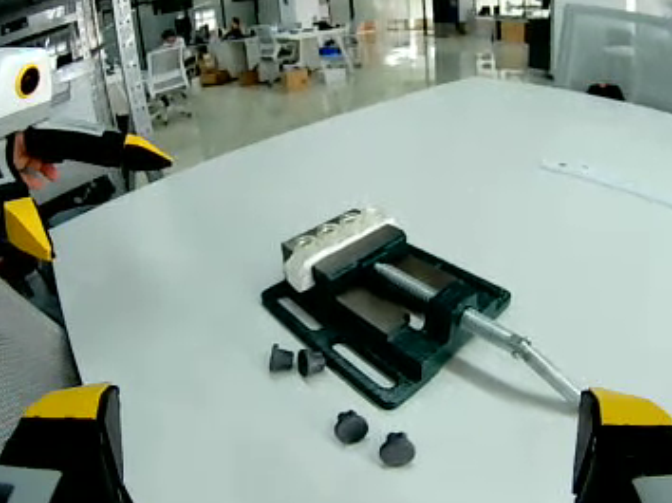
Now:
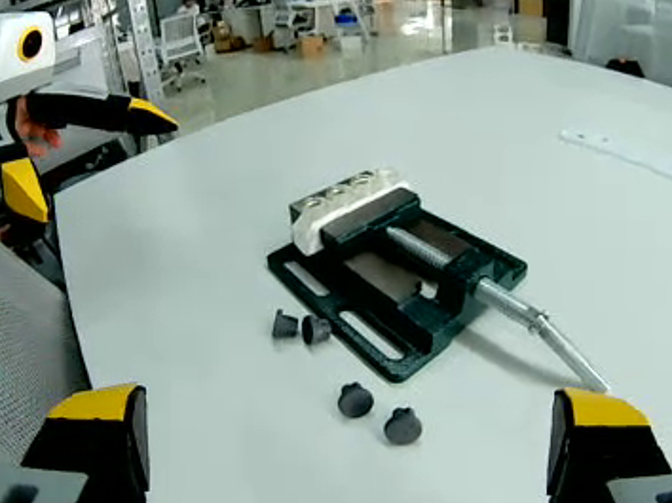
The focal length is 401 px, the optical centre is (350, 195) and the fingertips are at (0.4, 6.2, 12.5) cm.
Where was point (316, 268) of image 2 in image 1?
[308, 304]
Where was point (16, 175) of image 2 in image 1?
[18, 213]
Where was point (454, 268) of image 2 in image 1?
[440, 300]
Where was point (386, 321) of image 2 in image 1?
[377, 352]
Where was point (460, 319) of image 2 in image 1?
[447, 348]
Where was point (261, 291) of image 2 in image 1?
[256, 326]
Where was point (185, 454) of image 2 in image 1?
[186, 480]
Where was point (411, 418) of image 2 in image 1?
[405, 442]
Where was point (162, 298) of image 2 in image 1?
[160, 334]
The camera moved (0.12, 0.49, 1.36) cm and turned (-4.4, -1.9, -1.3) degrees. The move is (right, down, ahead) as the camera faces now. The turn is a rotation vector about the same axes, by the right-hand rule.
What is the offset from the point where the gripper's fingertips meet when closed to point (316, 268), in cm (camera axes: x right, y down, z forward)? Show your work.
Same point in image 1: (308, 304)
Lens distortion: small
Corrected for the turn = (308, 304) rotated by (4.4, 1.9, 1.3) degrees = (320, 270)
Shift in x = 320 - 316 = 4 px, too small to triangulate
Depth by eye ≈ 28.7 cm
Right of the camera = (x - centre x) * depth / focal length = (316 - 350) * 28.7 / 401 = -2.4 cm
Down from the camera = (y - centre y) * depth / focal length = (268 - 195) * 28.7 / 401 = 5.2 cm
From the fingertips = (right, down, depth) - fingertips = (-2.4, 5.2, 28.7) - (0.4, 6.2, 12.5) = (-2.8, -1.0, 16.2) cm
Would closing now pinch that exact spot? no
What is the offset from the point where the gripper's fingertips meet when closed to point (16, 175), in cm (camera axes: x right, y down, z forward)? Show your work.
Same point in image 1: (18, 213)
Lens distortion: too large to triangulate
Depth by eye ≈ 17.5 cm
Right of the camera ≈ -19.7 cm
Down from the camera ≈ -1.2 cm
From the fingertips = (right, down, depth) - fingertips = (-19.7, -1.2, 17.5) - (0.4, 6.2, 12.5) = (-20.1, -7.4, 5.0) cm
Would closing now pinch that exact spot? no
